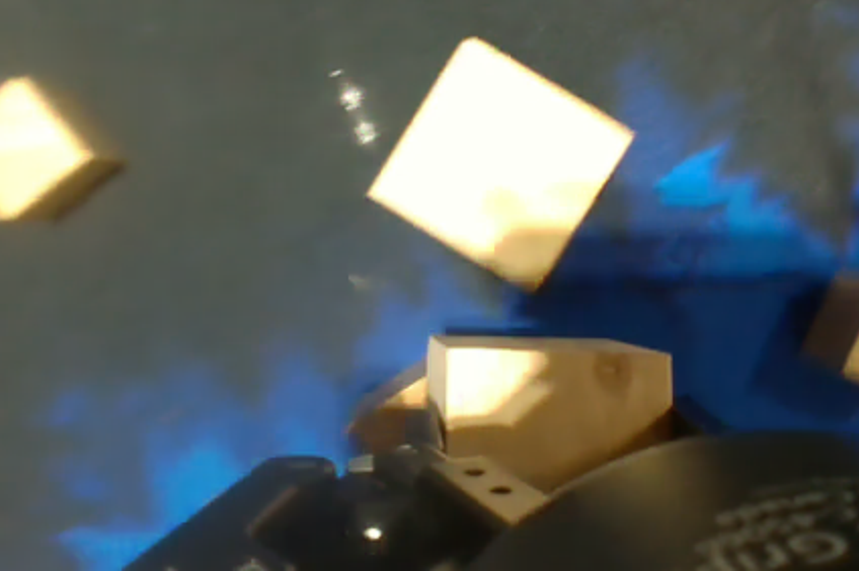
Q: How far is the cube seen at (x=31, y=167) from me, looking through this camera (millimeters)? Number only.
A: 259
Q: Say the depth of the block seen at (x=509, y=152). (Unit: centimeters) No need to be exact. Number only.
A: 24
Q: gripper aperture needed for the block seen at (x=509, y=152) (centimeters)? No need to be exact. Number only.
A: 5
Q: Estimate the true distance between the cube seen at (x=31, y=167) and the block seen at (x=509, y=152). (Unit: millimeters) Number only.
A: 134
